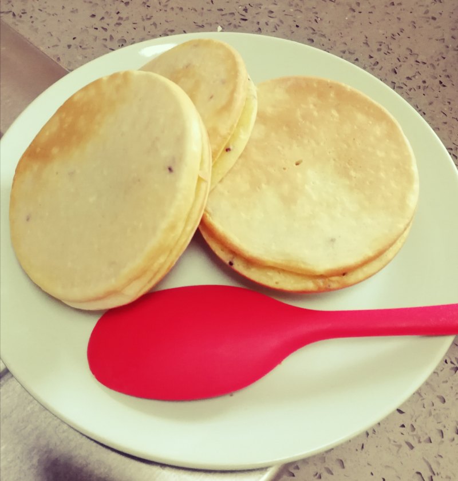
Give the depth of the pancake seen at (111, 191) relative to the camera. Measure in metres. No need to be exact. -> 0.30 m
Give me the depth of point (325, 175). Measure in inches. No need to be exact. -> 13 in
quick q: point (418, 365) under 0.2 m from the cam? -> No
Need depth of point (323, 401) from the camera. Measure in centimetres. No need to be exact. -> 29 cm
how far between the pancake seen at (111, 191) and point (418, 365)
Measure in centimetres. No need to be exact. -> 16 cm
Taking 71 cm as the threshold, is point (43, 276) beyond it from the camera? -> No
